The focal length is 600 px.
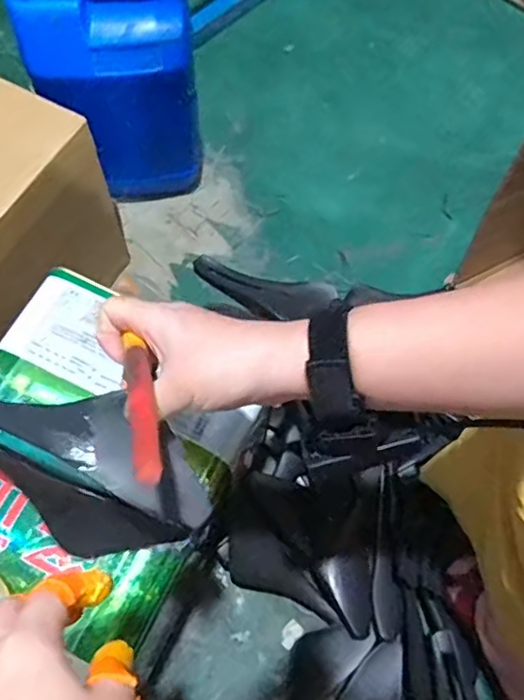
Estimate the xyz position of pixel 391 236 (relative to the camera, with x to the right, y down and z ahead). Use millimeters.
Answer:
(183, -160, 872)

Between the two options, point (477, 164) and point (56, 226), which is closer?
point (56, 226)

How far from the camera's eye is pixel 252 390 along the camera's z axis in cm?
32.7

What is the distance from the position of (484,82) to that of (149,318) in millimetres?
875

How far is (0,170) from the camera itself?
580mm

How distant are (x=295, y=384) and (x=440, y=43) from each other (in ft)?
3.063

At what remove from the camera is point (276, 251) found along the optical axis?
32.46 inches

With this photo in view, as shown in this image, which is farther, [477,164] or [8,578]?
[477,164]

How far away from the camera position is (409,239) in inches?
34.28

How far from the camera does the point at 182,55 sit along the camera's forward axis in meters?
0.688

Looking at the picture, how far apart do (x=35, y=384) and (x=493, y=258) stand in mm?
554

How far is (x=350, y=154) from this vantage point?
3.030 feet

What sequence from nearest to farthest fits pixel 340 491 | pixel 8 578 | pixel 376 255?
pixel 8 578 → pixel 340 491 → pixel 376 255

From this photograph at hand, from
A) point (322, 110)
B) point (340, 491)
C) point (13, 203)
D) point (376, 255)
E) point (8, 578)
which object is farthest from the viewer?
point (322, 110)

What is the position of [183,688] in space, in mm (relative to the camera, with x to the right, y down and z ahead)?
(-83, 356, 607)

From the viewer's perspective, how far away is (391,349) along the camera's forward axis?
0.317m

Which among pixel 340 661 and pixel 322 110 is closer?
pixel 340 661

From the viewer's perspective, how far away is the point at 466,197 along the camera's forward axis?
35.40 inches

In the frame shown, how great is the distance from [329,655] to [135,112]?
25.44 inches

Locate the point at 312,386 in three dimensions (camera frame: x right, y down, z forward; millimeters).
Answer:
(27, 20, 322)

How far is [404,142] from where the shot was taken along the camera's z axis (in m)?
0.940

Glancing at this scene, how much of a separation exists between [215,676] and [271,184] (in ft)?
2.111

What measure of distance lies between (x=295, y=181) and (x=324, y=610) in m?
0.582
